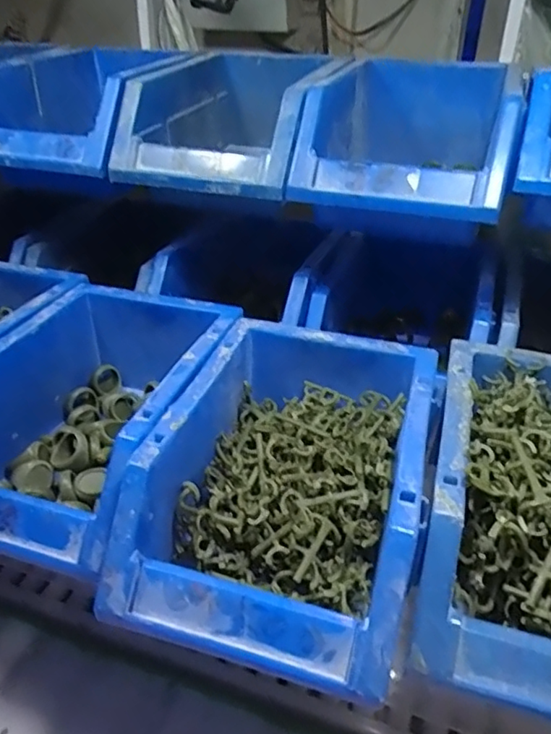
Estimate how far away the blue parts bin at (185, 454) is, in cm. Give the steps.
Endpoints: (311, 330), (240, 665)
True size ≈ 17.1 cm
Size in the image = sqrt((311 - 240)^2 + (665 - 330)^2) = 342 px
Focal length ≈ 570 px
Depth = focal length * true size / size in the image = 570 * 17.1 / 342 = 28.5 cm
